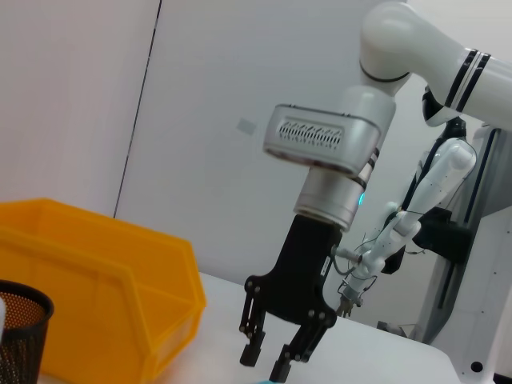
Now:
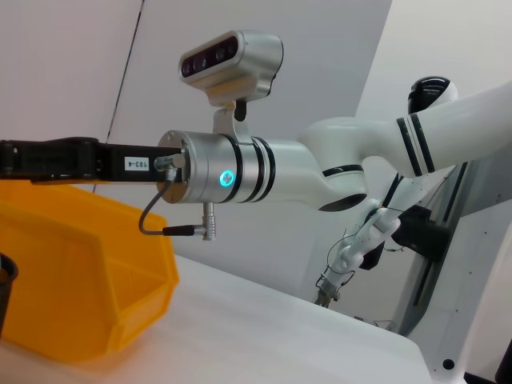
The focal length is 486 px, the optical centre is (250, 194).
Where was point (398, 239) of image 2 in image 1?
[419, 242]
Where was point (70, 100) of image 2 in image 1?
[91, 126]
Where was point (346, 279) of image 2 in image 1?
[368, 285]
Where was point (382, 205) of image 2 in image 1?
[401, 208]
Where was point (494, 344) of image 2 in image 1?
out of view
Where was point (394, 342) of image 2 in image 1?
[423, 354]
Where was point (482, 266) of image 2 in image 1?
[506, 265]
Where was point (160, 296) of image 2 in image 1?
[189, 320]
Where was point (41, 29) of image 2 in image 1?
[60, 60]
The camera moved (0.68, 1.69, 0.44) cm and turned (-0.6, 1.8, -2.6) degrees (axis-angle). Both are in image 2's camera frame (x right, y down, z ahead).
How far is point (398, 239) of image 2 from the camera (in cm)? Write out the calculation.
In image 1: (419, 242)
Lens distortion: small
Corrected for the turn = (419, 242) rotated by (0.6, -1.8, 2.6) degrees = (400, 244)
Shift in y = 244 - 239 = 5 px, too small to triangulate
Depth by eye ~ 204.1 cm
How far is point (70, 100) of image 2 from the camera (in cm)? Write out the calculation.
In image 1: (91, 126)
Lens distortion: small
Corrected for the turn = (91, 126) rotated by (0.6, -1.8, 2.6) degrees = (77, 112)
Shift in y = 112 - 100 = 12 px
Pixels from centre = 112 - 194 = -82 px
Depth = (focal length * move down - pixels from centre * move ahead) / shift = (486 * 1.69 - (-82) * 0.44) / 12 = (821.34 - (-36.08)) / 12 = 857.42 / 12 = 71.5 cm
